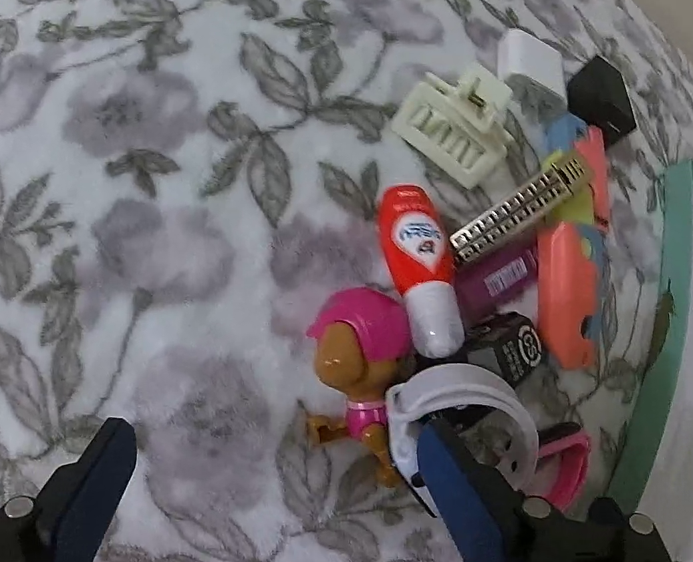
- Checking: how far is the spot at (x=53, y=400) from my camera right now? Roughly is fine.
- 137 mm
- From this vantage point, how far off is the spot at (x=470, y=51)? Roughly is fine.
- 215 mm
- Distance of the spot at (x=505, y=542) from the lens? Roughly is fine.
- 65 mm
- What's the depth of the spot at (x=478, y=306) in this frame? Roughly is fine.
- 176 mm
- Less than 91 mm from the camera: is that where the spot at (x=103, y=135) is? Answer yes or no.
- no
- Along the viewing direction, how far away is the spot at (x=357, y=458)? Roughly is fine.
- 162 mm
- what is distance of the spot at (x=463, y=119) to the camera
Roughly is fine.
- 162 mm
